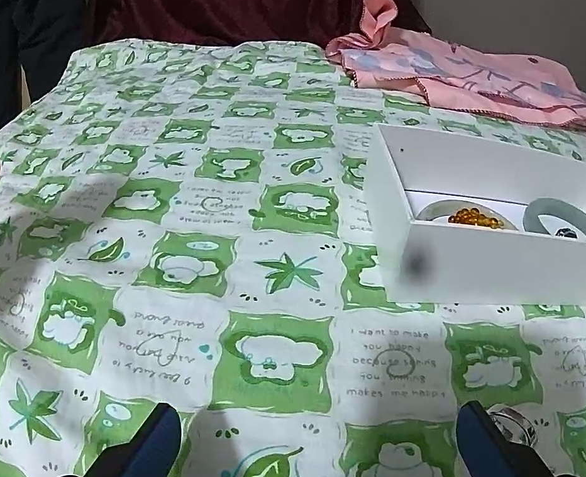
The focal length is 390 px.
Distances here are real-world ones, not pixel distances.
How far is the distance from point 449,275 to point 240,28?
0.520 meters

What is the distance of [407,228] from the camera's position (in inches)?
5.67

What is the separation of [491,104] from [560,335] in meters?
0.293

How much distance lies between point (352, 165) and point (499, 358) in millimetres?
162

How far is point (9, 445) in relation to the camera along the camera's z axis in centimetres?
10.5

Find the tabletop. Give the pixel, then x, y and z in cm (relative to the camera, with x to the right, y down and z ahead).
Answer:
(192, 226), at (-5.4, -0.7, 20.5)

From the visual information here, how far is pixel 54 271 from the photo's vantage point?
172 millimetres

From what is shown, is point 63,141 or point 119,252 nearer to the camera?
point 119,252

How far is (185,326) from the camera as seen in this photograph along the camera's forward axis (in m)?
0.154

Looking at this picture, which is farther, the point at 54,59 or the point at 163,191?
the point at 54,59

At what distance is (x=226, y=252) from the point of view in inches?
7.50

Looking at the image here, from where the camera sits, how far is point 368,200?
224 mm

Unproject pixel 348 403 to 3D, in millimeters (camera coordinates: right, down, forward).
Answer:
(20, 60, 130)

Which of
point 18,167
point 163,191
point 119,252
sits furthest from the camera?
point 18,167

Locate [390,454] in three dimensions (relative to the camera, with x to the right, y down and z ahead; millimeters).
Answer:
(33, 73, 115)

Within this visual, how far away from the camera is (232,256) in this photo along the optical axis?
188 millimetres

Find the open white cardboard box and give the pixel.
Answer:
(519, 264)

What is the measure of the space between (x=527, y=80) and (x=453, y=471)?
0.634m

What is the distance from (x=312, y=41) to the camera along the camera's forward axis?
517 millimetres
